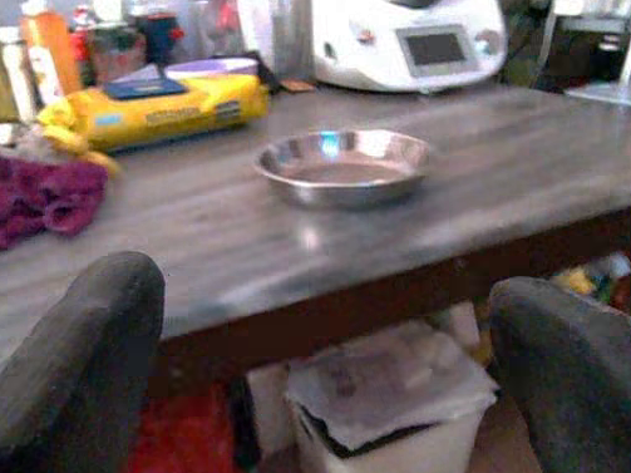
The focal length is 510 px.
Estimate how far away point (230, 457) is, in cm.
58.8
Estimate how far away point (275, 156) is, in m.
0.445
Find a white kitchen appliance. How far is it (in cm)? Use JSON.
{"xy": [404, 23], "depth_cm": 73.9}
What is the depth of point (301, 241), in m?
0.352
